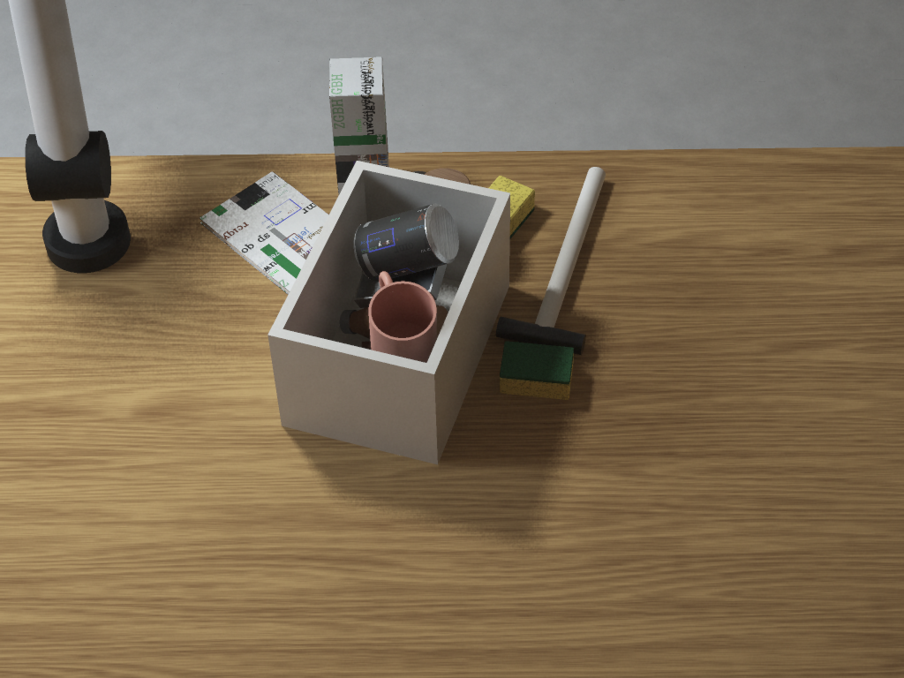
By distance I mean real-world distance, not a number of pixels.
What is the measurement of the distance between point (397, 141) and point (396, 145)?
1.0 centimetres

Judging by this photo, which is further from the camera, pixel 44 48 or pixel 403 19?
pixel 403 19

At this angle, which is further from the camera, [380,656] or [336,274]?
[336,274]

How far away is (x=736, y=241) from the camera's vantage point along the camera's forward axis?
7.453 feet

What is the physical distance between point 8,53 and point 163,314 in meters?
1.513

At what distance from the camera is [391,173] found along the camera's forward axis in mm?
2123

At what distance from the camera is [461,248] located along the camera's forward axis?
2180 mm

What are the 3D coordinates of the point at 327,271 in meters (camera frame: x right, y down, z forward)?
(-0.151, -0.082, 2.080)

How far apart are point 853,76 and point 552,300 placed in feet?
4.891

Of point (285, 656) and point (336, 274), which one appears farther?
point (336, 274)

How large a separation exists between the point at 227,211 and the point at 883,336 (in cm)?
87.7

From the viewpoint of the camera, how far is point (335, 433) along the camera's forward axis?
2060 millimetres

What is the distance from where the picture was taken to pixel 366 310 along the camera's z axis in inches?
82.75

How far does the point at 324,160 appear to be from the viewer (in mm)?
2386

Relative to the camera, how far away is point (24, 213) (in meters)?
2.328

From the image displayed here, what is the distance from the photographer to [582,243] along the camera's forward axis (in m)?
2.254

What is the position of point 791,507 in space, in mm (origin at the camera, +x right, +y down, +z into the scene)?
(395, 196, 1993)
